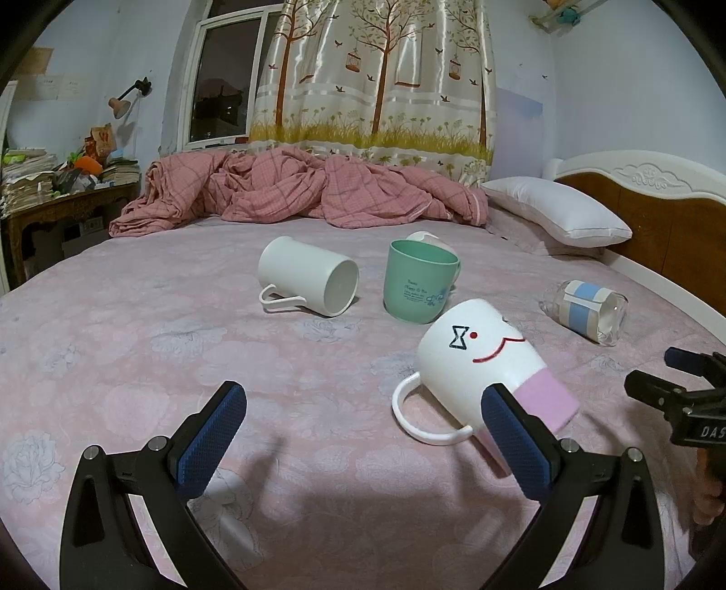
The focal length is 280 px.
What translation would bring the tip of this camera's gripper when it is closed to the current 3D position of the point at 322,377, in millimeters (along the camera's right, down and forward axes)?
(-32, 27, 94)

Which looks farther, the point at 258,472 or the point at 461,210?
the point at 461,210

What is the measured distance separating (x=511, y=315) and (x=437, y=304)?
12.6 cm

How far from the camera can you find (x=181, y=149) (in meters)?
1.225

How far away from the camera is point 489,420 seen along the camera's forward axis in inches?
3.88

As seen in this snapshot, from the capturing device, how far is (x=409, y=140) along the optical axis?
112.5 cm

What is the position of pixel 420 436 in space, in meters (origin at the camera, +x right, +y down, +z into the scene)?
(0.038, 0.086, 0.163)

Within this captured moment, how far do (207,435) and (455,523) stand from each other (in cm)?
12.6

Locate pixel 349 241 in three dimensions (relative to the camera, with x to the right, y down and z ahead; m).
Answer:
(-0.030, -0.156, 0.695)

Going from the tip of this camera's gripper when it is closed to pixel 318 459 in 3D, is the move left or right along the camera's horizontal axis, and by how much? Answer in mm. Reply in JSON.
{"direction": "left", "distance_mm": 25}

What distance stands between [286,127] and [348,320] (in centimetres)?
119.2

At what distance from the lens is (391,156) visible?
1178 millimetres

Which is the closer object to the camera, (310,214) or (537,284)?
(537,284)

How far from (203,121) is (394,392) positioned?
178.8 cm

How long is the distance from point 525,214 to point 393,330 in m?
0.919

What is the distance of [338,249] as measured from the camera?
61.8cm

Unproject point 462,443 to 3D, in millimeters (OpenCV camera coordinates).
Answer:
(67, 93, 161)

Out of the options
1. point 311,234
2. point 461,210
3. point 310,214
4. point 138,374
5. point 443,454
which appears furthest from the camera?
point 461,210

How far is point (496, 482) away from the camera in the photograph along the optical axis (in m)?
0.129

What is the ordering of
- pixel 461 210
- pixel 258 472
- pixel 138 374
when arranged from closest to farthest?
pixel 258 472 < pixel 138 374 < pixel 461 210

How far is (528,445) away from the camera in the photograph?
65mm

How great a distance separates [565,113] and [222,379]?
6.139 feet

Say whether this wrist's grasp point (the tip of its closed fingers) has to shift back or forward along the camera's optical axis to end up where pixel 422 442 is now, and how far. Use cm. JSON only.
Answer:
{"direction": "forward", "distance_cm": 3.2}

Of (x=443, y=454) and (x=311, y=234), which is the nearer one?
(x=443, y=454)

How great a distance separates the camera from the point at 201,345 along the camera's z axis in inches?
9.41

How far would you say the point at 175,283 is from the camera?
1.236ft

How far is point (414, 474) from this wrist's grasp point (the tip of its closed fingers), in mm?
72
